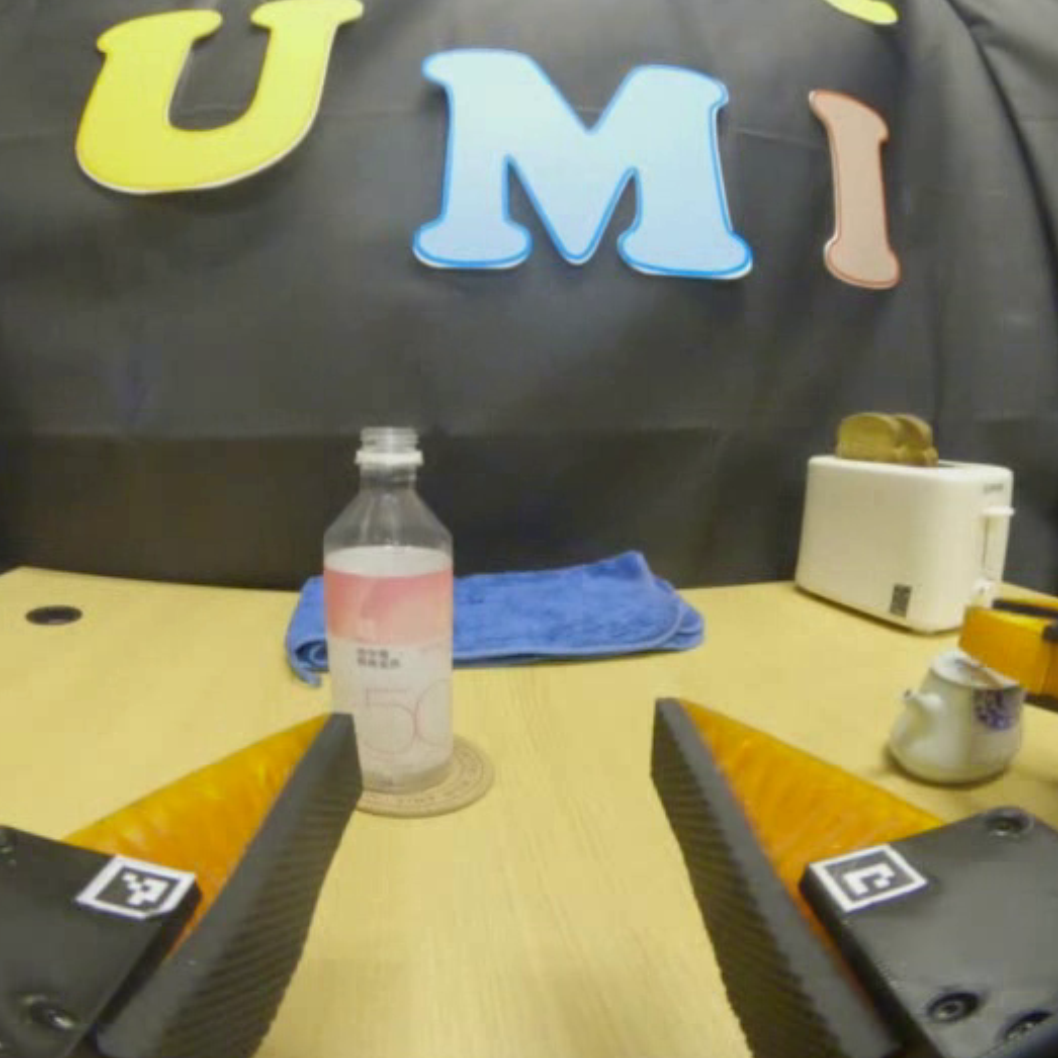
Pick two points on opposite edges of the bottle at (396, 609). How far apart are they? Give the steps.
True size ≈ 5.9 cm
Edges: (326, 609), (450, 609)
Size in pixels = 450 - 326 = 124 px
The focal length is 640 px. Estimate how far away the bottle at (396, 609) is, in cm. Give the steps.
Distance from the camera = focal length · true size / size in pixels = 640 · 5.9 / 124 = 30.5 cm
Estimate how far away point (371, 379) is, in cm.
63.7
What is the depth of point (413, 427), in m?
0.65
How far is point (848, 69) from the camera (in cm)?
71.2
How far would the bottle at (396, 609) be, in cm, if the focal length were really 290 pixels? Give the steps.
Distance from the camera = focal length · true size / size in pixels = 290 · 5.9 / 124 = 13.8 cm
